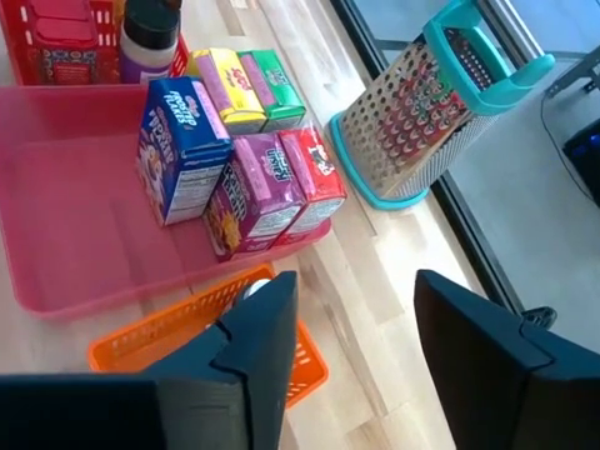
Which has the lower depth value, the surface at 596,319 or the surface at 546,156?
The surface at 596,319, I think.
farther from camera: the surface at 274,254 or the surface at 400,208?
That would be the surface at 400,208.
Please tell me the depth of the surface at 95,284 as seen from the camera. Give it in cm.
The surface at 95,284 sits about 35.6 centimeters away.
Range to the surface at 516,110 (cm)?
Around 245.5 centimeters.
